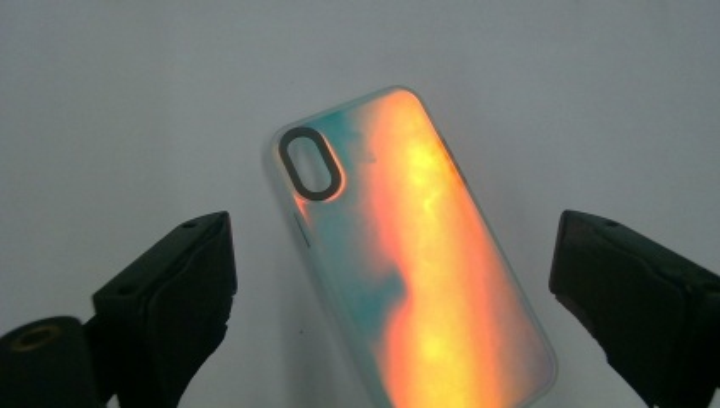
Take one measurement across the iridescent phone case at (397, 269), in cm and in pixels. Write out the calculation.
True span ~ 7.9 cm
Edge pixels: (330, 304), (486, 225)
Span in pixels = sqrt((486 - 330)**2 + (304 - 225)**2) = 175 px
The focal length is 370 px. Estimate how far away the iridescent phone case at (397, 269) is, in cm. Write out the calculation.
Distance from the camera = focal length * true span / span in pixels = 370 * 7.9 / 175 = 16.7 cm
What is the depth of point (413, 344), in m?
0.15
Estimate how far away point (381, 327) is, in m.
0.15
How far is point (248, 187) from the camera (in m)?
0.16
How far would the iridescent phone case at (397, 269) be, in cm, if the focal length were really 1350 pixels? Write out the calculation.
Distance from the camera = focal length * true span / span in pixels = 1350 * 7.9 / 175 = 60.9 cm
